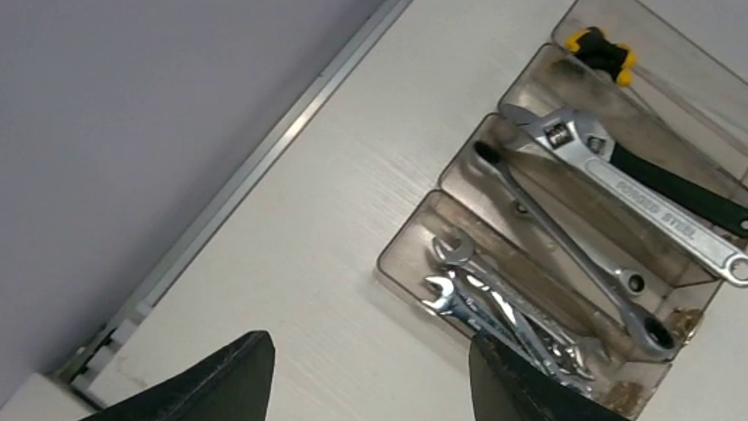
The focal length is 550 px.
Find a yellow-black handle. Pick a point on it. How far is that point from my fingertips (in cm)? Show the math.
Where the fingertips would meet: at (371, 343), depth: about 14.9 cm
Yellow-black handle: at (601, 51), depth: about 46.4 cm
Ahead = object depth - fingertip depth = 46.4 - 14.9 = 31.5 cm
Right of the fingertips: about 18.4 cm
Down from the fingertips: about -21.3 cm
Distance = sqrt(ahead^2 + right^2 + down^2) = sqrt(31.5^2 + 18.4^2 + (-21.3)^2) = 42.2 cm
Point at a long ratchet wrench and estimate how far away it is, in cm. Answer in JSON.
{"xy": [571, 246], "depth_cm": 43.4}
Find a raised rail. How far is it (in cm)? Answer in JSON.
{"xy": [299, 125], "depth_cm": 47.7}
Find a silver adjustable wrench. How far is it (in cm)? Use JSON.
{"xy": [657, 211], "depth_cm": 43.4}
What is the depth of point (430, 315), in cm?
46.2
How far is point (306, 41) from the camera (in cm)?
45.0
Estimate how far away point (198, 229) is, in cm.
46.5
